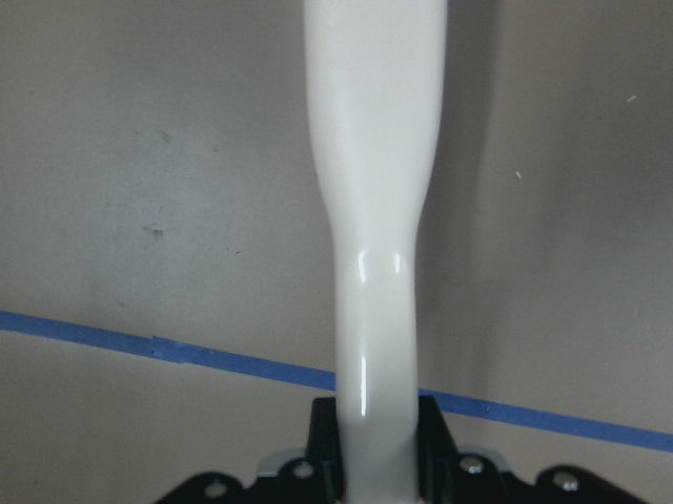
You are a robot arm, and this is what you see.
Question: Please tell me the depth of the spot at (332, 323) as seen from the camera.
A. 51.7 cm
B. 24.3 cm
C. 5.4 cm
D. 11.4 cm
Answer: B

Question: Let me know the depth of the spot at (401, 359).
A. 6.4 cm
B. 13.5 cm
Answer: B

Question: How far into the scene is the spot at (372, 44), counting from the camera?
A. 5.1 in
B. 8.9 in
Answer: A

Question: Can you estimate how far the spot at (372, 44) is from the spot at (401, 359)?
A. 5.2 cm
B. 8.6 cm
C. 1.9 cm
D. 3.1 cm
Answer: B

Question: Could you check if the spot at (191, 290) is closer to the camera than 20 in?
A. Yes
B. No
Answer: A

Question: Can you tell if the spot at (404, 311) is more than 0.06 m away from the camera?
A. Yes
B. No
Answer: A

